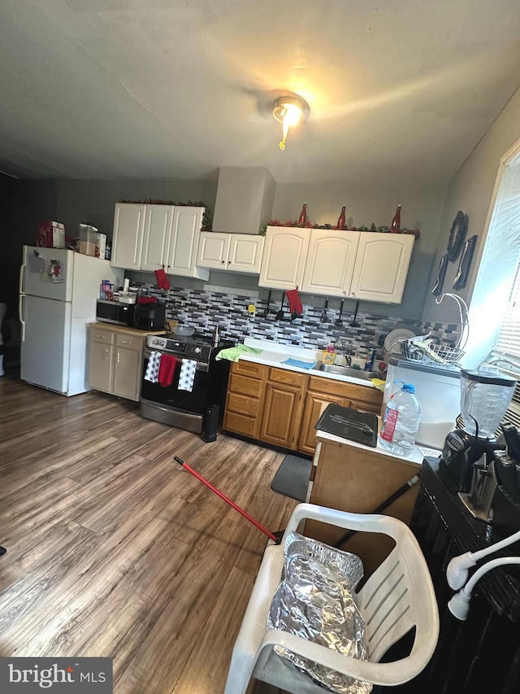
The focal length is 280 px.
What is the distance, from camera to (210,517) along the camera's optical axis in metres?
1.77

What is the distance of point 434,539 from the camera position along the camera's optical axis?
92cm

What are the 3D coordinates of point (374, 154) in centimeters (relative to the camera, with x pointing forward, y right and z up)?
(230, 95, 160)

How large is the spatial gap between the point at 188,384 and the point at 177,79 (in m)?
2.33

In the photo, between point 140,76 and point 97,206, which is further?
point 97,206

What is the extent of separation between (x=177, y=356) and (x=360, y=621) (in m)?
2.39

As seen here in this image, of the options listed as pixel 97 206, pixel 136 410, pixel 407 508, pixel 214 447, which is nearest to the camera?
pixel 407 508

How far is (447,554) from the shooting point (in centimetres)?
82

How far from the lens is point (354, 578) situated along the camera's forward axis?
1.08 metres

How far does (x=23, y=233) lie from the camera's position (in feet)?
13.8

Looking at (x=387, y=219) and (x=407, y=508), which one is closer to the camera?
(x=407, y=508)

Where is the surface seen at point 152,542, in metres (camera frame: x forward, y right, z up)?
(1.54, -0.60, -1.09)

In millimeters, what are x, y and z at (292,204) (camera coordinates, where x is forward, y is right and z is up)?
(3070, 358, 1586)

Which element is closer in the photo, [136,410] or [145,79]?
[145,79]

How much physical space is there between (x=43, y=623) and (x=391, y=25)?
2.96 m

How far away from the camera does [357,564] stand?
1.10 metres

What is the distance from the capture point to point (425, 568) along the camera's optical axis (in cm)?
76

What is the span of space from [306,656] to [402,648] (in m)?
0.47

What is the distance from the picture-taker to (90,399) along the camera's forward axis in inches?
129

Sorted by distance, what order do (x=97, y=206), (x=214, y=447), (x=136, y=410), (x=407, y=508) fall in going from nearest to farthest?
(x=407, y=508) → (x=214, y=447) → (x=136, y=410) → (x=97, y=206)

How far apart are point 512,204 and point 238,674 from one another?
7.34 feet

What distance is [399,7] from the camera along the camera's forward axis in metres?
1.17

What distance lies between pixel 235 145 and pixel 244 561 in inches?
123
